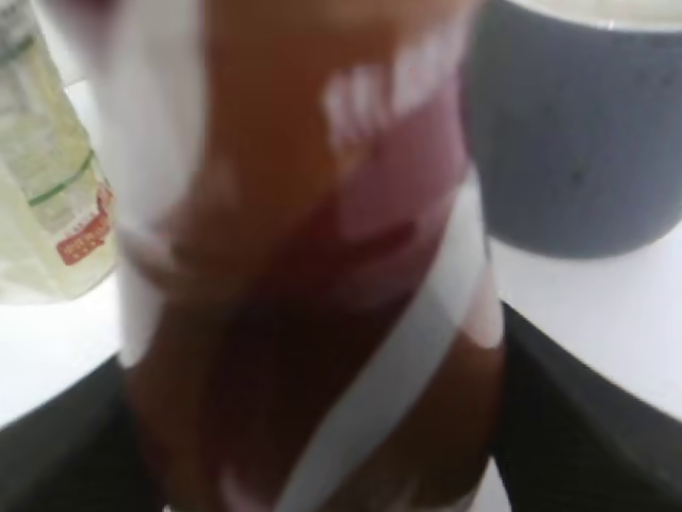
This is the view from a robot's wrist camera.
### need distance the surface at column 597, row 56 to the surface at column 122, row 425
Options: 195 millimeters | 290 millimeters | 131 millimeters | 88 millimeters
131 millimeters

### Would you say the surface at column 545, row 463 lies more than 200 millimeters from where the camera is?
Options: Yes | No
No

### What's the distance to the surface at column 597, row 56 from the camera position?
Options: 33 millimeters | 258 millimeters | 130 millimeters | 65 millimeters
130 millimeters

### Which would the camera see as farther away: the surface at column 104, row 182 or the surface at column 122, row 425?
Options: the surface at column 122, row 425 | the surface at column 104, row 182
the surface at column 104, row 182

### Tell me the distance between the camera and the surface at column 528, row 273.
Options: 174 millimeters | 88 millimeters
174 millimeters

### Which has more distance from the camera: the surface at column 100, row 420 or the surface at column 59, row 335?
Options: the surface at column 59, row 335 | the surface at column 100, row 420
the surface at column 59, row 335

